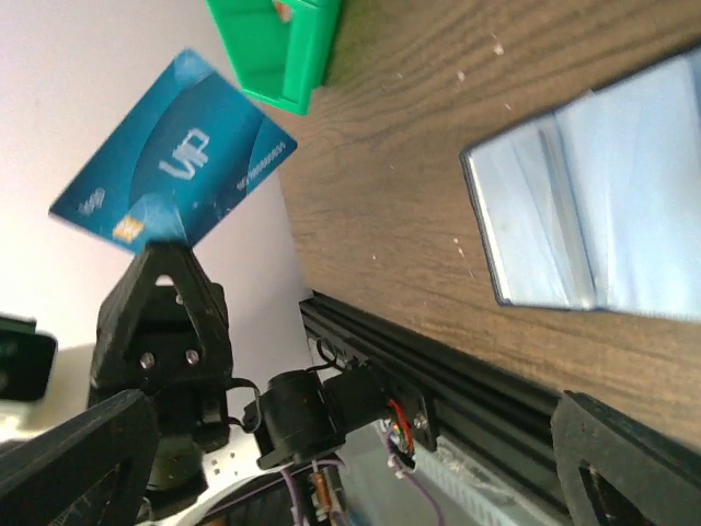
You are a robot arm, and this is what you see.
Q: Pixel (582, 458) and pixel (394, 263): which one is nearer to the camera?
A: Pixel (582, 458).
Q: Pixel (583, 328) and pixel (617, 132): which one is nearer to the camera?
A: Pixel (617, 132).
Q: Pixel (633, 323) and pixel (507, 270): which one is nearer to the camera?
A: Pixel (633, 323).
